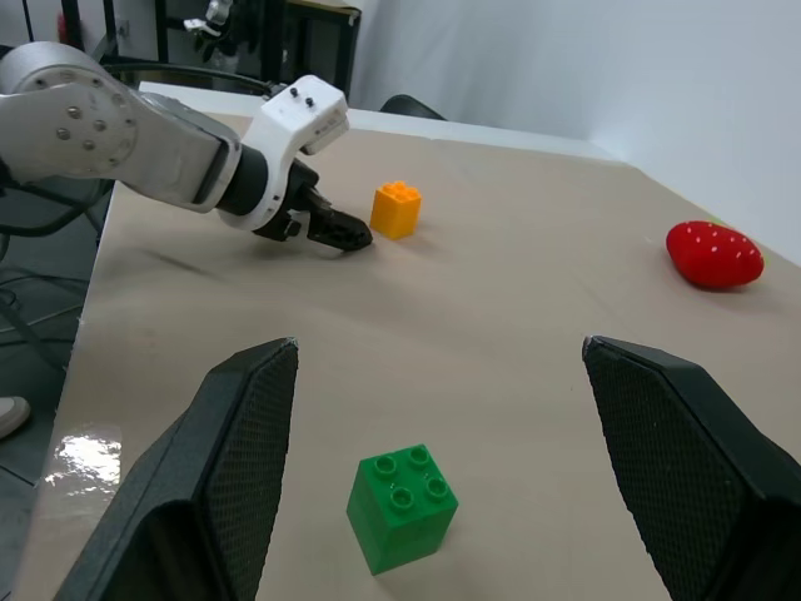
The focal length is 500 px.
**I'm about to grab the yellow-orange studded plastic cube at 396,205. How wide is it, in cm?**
4.0 centimetres

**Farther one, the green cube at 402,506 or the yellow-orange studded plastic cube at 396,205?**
the yellow-orange studded plastic cube

